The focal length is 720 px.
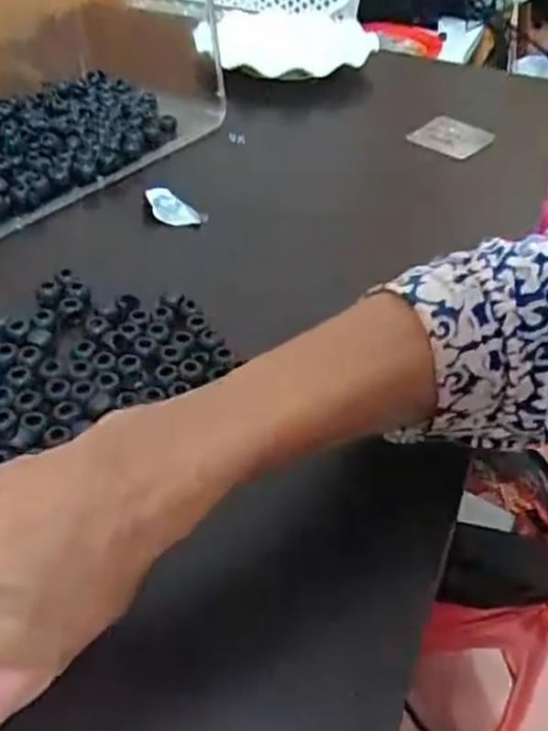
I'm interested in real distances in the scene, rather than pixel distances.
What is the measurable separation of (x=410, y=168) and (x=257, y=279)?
0.710ft

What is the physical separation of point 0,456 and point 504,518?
46.7 cm

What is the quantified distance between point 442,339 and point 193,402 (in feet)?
0.332

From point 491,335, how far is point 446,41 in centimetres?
100.4

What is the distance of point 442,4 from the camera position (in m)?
1.179

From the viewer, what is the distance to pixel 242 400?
270mm

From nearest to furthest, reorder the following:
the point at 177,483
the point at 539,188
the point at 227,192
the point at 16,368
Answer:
the point at 177,483 → the point at 16,368 → the point at 227,192 → the point at 539,188

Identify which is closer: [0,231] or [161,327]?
[161,327]

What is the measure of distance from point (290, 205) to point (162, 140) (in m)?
0.150

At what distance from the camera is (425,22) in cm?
118.7

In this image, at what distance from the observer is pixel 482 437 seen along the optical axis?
338 millimetres

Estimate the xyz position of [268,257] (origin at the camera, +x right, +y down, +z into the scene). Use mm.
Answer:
(-7, -115, 763)

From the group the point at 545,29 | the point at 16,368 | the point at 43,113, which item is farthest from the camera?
the point at 545,29

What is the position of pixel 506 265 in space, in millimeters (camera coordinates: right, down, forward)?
(97, -42, 307)

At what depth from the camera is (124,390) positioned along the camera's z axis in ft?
1.222

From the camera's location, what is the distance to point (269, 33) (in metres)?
0.843

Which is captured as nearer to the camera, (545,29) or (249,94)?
(249,94)

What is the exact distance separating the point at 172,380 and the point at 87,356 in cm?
5.1

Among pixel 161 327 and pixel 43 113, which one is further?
pixel 43 113

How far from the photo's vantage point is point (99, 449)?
0.245 meters

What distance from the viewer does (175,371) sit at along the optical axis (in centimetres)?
38.7

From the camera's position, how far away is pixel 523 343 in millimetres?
301

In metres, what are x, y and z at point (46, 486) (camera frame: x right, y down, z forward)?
(-0.074, 0.039, 0.233)
